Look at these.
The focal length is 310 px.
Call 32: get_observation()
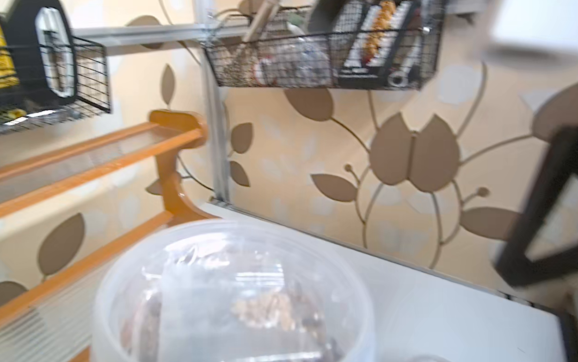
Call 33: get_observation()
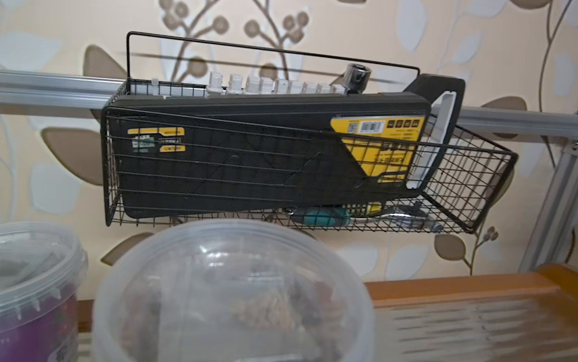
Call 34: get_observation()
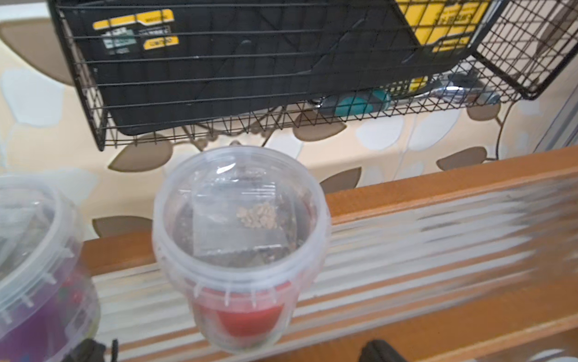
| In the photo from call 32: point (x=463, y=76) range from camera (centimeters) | 55.0 |
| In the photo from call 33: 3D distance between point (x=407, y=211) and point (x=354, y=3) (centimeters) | 25.7 |
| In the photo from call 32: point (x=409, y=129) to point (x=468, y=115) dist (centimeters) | 8.9 |
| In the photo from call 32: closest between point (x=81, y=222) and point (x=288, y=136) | point (x=81, y=222) |
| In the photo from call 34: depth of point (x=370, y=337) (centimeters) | 15.3 |
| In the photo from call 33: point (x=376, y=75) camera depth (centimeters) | 45.7 |
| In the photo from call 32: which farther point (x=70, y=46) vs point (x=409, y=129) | point (x=409, y=129) |
